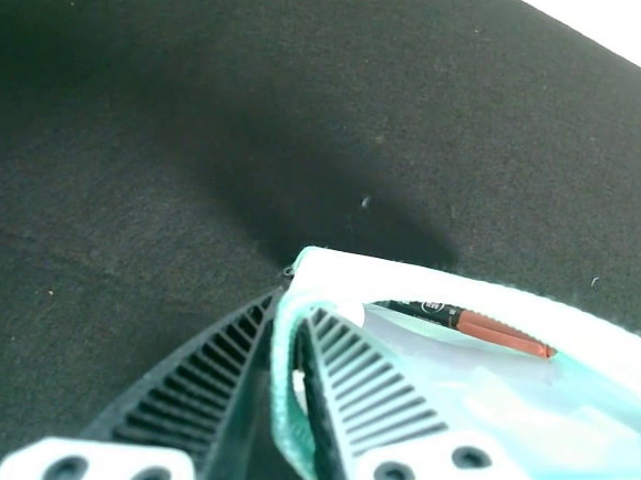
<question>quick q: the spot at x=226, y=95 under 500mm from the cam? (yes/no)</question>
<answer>yes</answer>
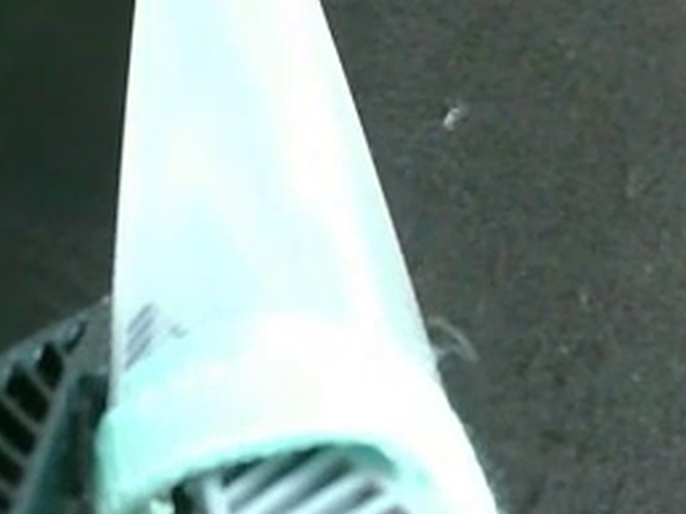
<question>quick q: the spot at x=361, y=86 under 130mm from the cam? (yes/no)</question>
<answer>no</answer>
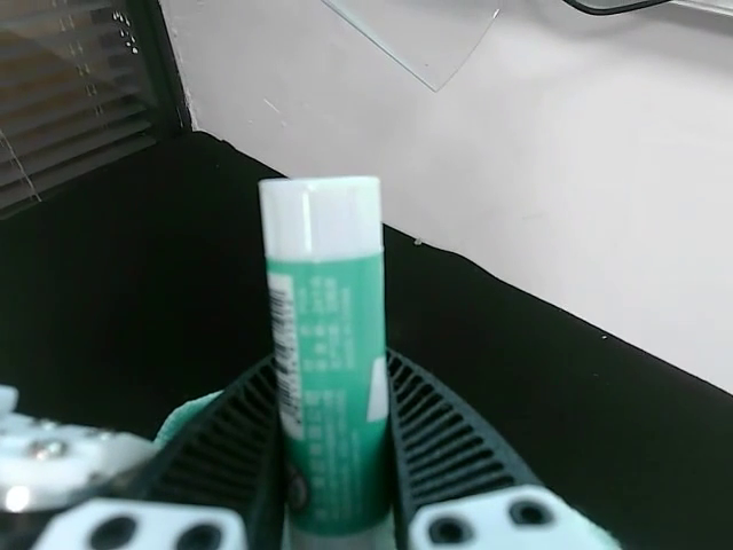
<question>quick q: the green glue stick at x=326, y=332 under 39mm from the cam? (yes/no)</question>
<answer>no</answer>
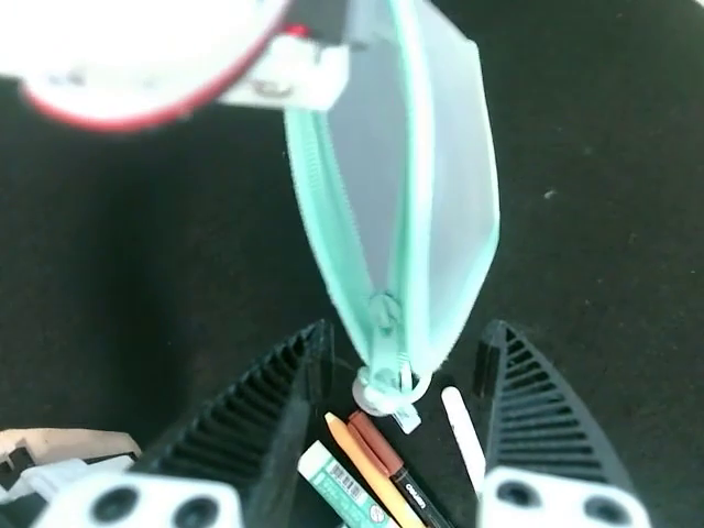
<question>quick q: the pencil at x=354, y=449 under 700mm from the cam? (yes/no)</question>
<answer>yes</answer>
